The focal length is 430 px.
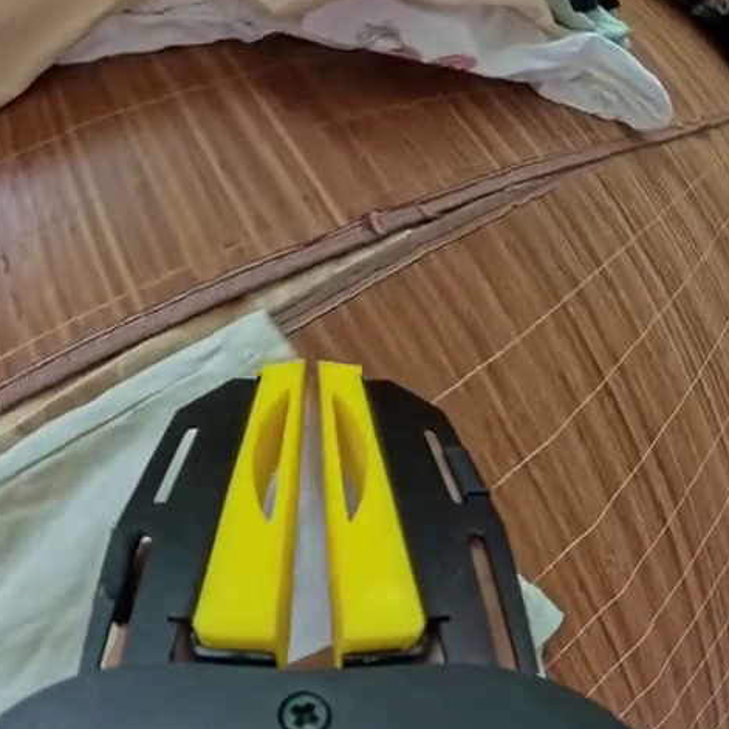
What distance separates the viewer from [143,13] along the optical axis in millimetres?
210

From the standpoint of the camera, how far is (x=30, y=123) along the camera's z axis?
199 mm

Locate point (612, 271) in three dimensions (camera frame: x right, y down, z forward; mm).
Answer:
(191, -72, 301)

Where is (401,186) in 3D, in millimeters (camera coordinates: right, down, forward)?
(25, -111, 258)

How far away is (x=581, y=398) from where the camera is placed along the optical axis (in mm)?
264

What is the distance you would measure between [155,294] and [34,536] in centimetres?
13.2

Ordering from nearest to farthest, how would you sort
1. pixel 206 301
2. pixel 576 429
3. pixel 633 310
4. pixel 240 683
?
pixel 240 683 → pixel 206 301 → pixel 576 429 → pixel 633 310

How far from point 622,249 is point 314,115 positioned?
25.6 cm

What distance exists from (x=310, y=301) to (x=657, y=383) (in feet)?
0.881

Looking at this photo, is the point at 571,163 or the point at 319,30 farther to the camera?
the point at 571,163

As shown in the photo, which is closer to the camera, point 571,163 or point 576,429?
point 576,429

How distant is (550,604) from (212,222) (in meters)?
0.287

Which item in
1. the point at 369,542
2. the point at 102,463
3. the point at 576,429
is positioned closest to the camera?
the point at 369,542

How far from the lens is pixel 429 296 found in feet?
0.802

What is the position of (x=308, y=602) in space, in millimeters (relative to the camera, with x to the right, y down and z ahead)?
(-24, 112, 183)

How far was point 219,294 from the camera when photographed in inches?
8.20

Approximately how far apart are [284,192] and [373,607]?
22.5cm

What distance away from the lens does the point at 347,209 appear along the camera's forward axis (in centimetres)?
24.3

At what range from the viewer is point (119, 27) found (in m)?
0.210

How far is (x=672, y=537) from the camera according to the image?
27.3 centimetres

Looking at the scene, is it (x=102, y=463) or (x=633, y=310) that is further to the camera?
(x=633, y=310)

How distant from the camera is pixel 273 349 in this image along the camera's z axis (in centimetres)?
20.3

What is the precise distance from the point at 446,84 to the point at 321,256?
194 mm
